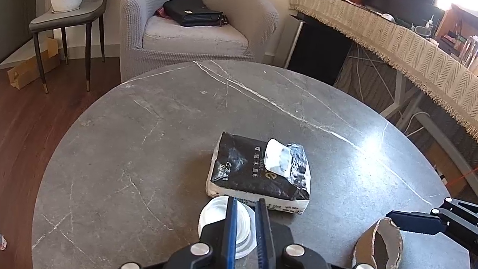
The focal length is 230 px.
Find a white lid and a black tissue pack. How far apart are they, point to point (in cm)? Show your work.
White lid: at (243, 224), depth ≈ 14.3 cm
Black tissue pack: at (258, 170), depth ≈ 16.2 cm
Difference in the image plane ≈ 3.5 cm
Depth difference = 16.2 − 14.3 = 1.9 cm
Straight-line distance = √(difference in the image plane² + depth difference²) = √(3.5² + 1.9²) = 4.0 cm
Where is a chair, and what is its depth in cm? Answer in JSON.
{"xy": [80, 15], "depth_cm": 76.0}
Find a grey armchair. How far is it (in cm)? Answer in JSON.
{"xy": [197, 41], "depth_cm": 90.3}
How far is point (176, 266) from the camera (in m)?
0.067
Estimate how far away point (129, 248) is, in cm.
11.9
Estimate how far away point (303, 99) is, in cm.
31.6
